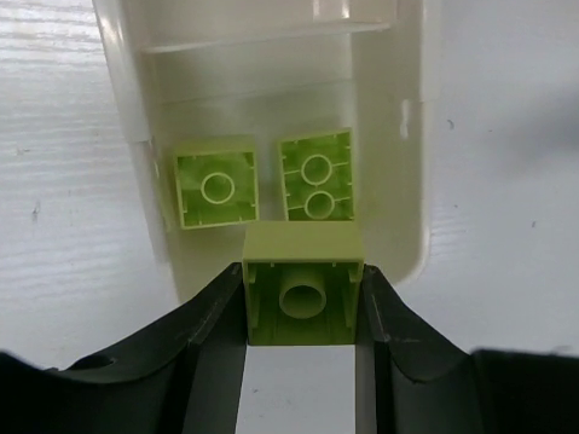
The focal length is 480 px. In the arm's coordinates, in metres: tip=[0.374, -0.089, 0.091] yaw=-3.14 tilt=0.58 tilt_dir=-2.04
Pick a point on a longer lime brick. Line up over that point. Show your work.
Longer lime brick: pixel (316, 174)
Spot straight below the gripper: (293, 276)
Gap right in the picture ~ 0.023 m
Gap up in the picture ~ 0.017 m
Picture right, in the arm's axes = (cos(yaw), sin(yaw)) = (cos(-3.14), sin(-3.14)) = (-1.000, -0.002)
Picture up, in the arm's axes = (-sin(yaw), cos(yaw)) = (0.002, -1.000)
Move = gap right * picture right + gap up * picture up = 0.023 * (-1.000, -0.002) + 0.017 * (0.002, -1.000) = (-0.023, -0.017) m
Target = tip + move = (0.374, -0.089) + (-0.023, -0.017) = (0.351, -0.106) m
Distance to move = sqrt((-0.023)**2 + (-0.017)**2) = 0.029 m
Lined up before moving (within 0.02 m)? 0.029 >= 0.02, so no
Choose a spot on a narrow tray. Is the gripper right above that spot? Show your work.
Narrow tray: pixel (410, 171)
Spot straight below the gripper: (293, 276)
Gap right in the picture ~ 0.051 m
Gap up in the picture ~ 0.024 m
Picture right, in the arm's axes = (cos(yaw), sin(yaw)) = (cos(-3.14), sin(-3.14)) = (-1.000, -0.002)
Picture up, in the arm's axes = (-sin(yaw), cos(yaw)) = (0.002, -1.000)
Move = gap right * picture right + gap up * picture up = 0.051 * (-1.000, -0.002) + 0.024 * (0.002, -1.000) = (-0.051, -0.024) m
Target = tip + move = (0.374, -0.089) + (-0.051, -0.024) = (0.323, -0.113) m
Distance to move = sqrt((-0.051)**2 + (-0.024)**2) = 0.056 m
Lined up (within 0.02 m)? 0.056 >= 0.02, so no
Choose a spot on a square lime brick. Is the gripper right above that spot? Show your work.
Square lime brick: pixel (216, 183)
Spot straight below the gripper: (293, 276)
Gap right in the picture ~ -0.017 m
Gap up in the picture ~ 0.016 m
Picture right, in the arm's axes = (cos(yaw), sin(yaw)) = (cos(-3.14), sin(-3.14)) = (-1.000, -0.002)
Picture up, in the arm's axes = (-sin(yaw), cos(yaw)) = (0.002, -1.000)
Move = gap right * picture right + gap up * picture up = -0.017 * (-1.000, -0.002) + 0.016 * (0.002, -1.000) = (0.017, -0.016) m
Target = tip + move = (0.374, -0.089) + (0.017, -0.016) = (0.391, -0.105) m
Distance to move = sqrt(0.017**2 + (-0.016)**2) = 0.023 m
Lined up (within 0.02 m)? 0.023 >= 0.02, so no
